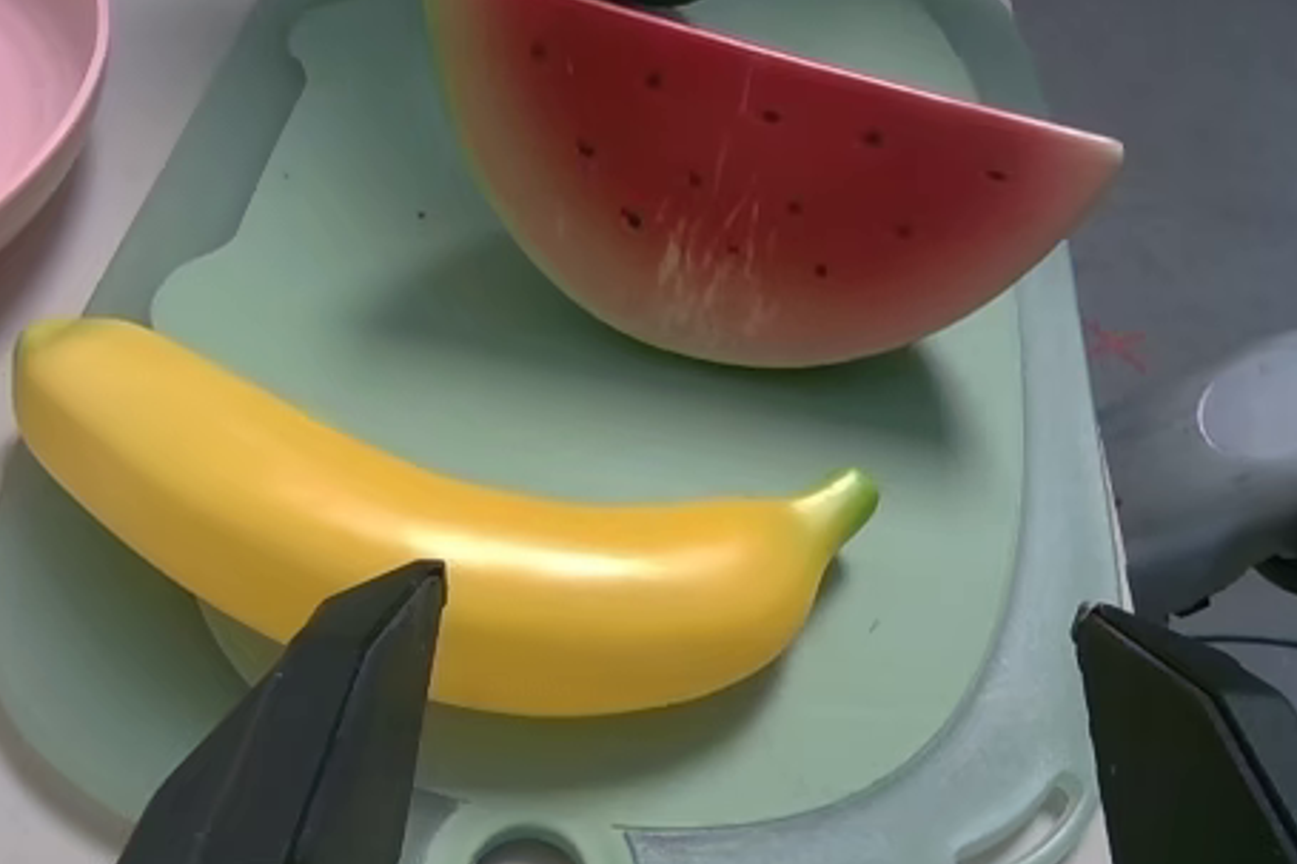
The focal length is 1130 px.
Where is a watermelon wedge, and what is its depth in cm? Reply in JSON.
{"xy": [753, 189], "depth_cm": 21.3}
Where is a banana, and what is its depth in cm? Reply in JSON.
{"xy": [525, 560], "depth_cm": 17.5}
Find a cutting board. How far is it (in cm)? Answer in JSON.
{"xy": [414, 417], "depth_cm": 22.7}
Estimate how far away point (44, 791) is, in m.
0.179
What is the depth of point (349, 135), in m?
0.271
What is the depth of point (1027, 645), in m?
0.214
